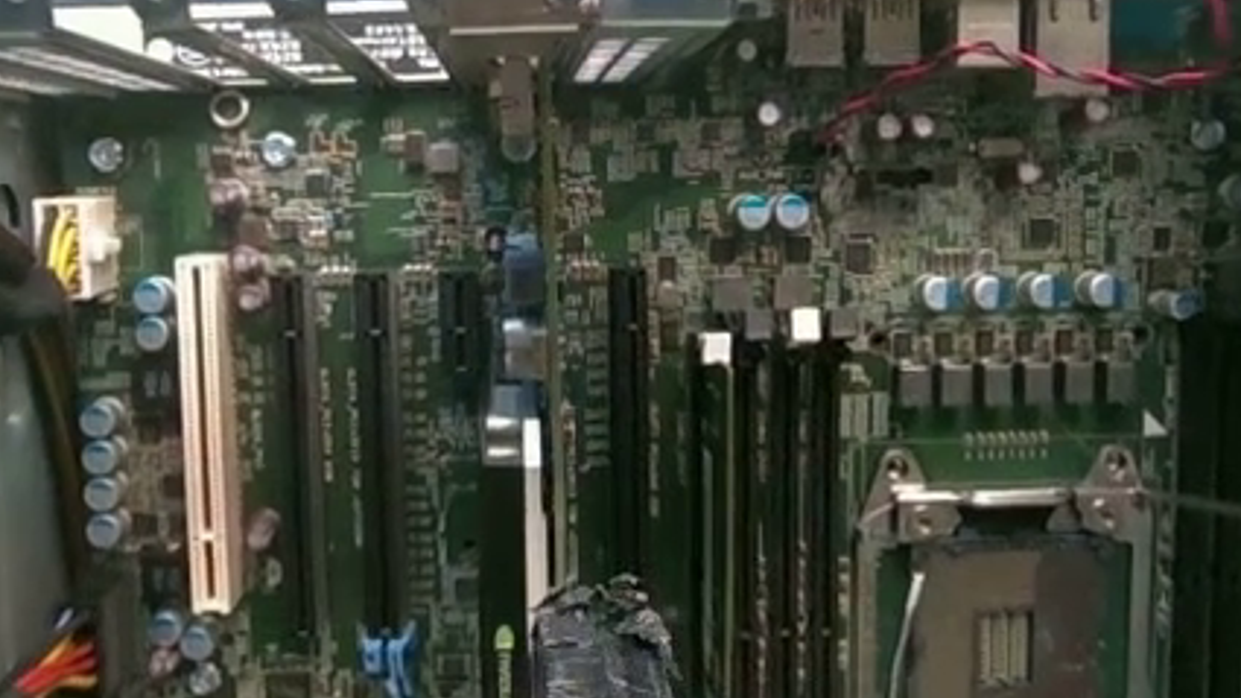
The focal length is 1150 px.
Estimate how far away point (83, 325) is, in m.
0.28
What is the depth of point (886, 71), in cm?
27.6
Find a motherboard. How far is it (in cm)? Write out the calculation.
Pixel: (766, 334)
Endpoints: (83, 385), (1184, 401)
Apparent size = sqrt((1184 - 83)^2 + (401 - 385)^2) = 1101 px
Physical size: about 27.5 cm
Distance = focal length * physical size / apparent size = 1150 * 27.5 / 1101 = 28.7 cm
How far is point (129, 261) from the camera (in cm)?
28.1
